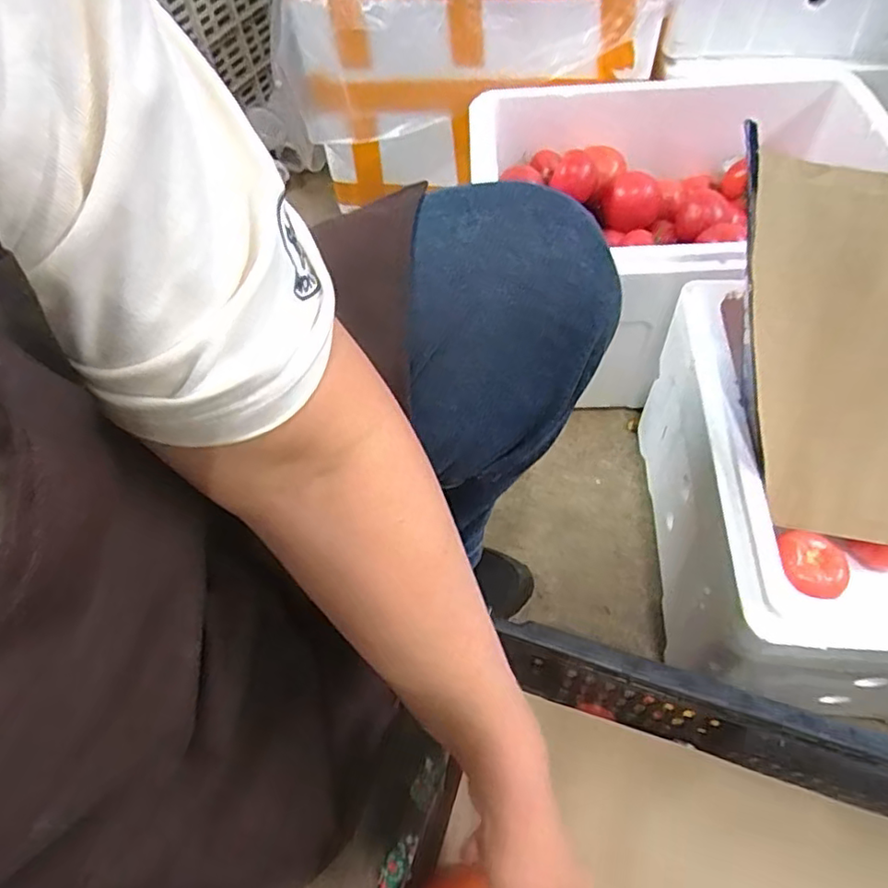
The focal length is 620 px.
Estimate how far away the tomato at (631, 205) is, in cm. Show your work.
Edge pixels: (626, 170), (626, 233)
True size: about 8.4 cm
Apparent size = 233 - 170 = 63 px
Depth = focal length * true size / apparent size = 620 * 8.4 / 63 = 82.7 cm
